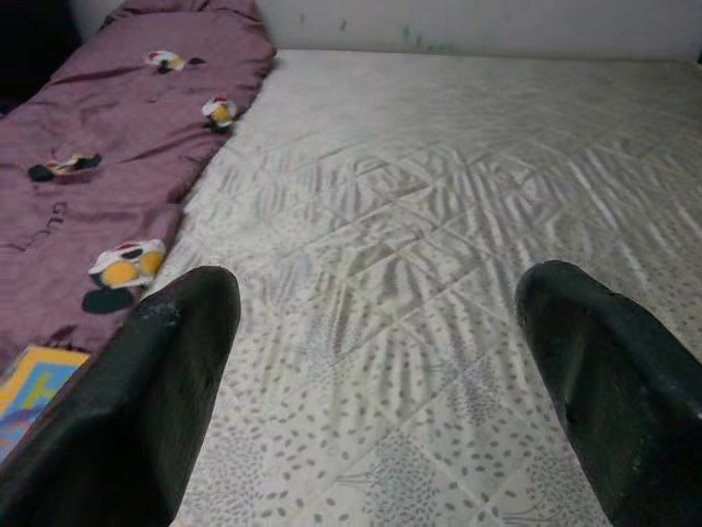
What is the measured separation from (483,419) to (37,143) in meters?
0.851

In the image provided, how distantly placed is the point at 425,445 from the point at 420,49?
45.86 inches

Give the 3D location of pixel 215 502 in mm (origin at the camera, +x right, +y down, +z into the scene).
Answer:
(-117, 201, 377)

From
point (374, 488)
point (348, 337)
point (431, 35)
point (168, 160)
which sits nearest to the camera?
point (374, 488)

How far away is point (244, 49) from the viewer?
42.44 inches

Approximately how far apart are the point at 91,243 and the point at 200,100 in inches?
17.00

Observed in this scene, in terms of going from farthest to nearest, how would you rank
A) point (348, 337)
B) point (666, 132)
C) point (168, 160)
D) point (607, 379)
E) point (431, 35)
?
point (431, 35)
point (666, 132)
point (168, 160)
point (348, 337)
point (607, 379)

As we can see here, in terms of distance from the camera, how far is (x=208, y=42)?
42.72 inches

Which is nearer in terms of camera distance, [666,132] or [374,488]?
[374,488]

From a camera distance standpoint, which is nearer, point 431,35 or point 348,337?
point 348,337

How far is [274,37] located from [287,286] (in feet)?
3.187

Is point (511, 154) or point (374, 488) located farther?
point (511, 154)

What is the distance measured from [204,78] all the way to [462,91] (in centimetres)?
59.3

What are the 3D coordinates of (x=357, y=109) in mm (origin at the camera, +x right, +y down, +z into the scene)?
(7, -339, 966)

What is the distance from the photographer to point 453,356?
19.22 inches

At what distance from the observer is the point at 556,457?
0.405 metres

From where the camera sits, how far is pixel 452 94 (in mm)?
1033

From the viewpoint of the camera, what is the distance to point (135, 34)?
3.519 feet

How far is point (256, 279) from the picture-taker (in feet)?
1.891

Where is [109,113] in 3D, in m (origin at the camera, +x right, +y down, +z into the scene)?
(-0.478, -0.297, 0.864)

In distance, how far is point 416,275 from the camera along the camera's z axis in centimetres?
58.6

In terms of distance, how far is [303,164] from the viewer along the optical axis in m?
0.793

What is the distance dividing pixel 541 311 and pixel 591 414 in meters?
0.024
